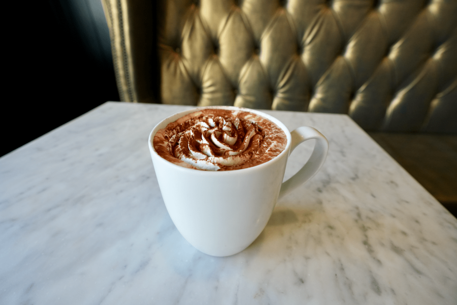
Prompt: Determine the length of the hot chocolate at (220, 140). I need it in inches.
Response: close to 3.5 in

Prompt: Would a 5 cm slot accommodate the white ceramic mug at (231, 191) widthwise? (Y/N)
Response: N

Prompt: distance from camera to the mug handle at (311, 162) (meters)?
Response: Roughly 0.198 m from the viewpoint.

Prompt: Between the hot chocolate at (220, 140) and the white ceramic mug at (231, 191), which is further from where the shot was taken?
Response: I think the hot chocolate.

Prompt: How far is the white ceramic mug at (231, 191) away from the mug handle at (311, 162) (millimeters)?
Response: They're about 74 mm apart.

